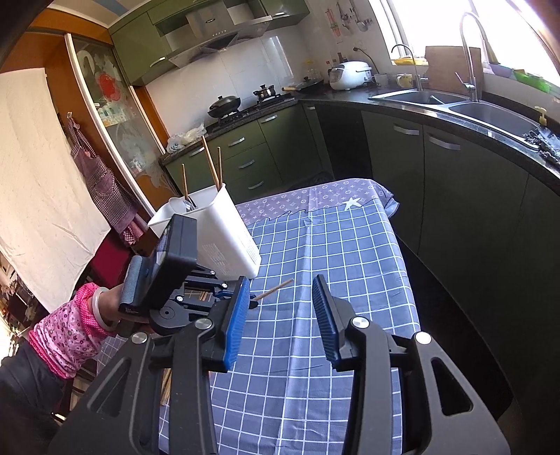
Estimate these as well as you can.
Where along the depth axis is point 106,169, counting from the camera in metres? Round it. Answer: 1.0 metres
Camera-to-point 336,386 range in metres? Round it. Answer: 0.2 metres
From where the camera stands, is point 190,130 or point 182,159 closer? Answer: Point 182,159
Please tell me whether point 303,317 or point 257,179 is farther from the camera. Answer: Point 257,179
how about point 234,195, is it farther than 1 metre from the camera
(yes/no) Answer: Yes
